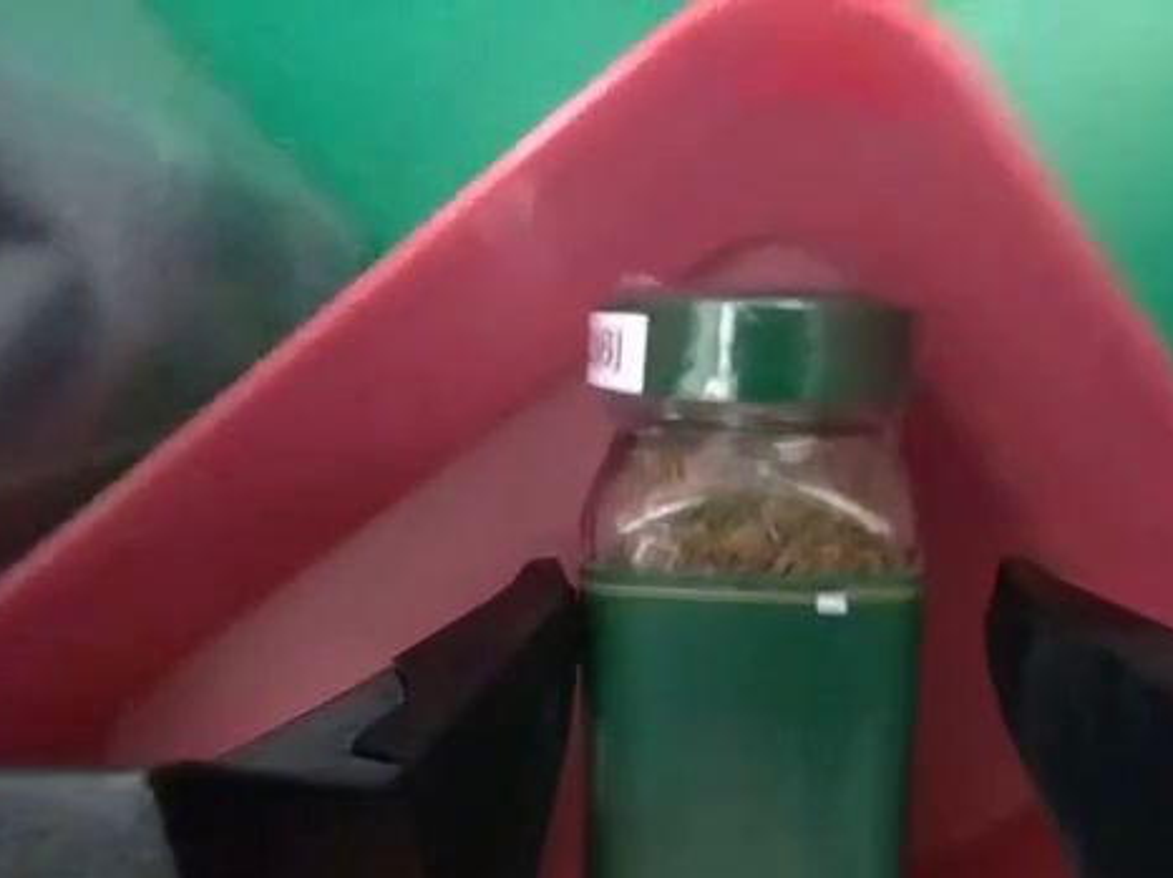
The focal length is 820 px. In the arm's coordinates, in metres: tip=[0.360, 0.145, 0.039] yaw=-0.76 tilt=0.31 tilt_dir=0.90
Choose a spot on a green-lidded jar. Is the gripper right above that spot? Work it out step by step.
Green-lidded jar: at (751, 605)
Where the gripper would land: (780, 602)
Offset right in the image ≈ -0.005 m
Offset up in the image ≈ 0.005 m
Image right, in the arm's axes = (cos(yaw), sin(yaw)) = (cos(-0.76), sin(-0.76)) = (0.725, -0.689)
Image up, in the arm's axes = (-sin(yaw), cos(yaw)) = (0.689, 0.725)
Move = offset right × image right + offset up × image up = -0.005 × (0.725, -0.689) + 0.005 × (0.689, 0.725) = (0.000, 0.007) m
Goal = tip + move = (0.360, 0.145) + (0.000, 0.007) = (0.360, 0.152) m
Length of the move = √(0.000² + 0.007²) = 0.007 m
Lined up (within 0.02 m)? 0.007 < 0.02, so yes
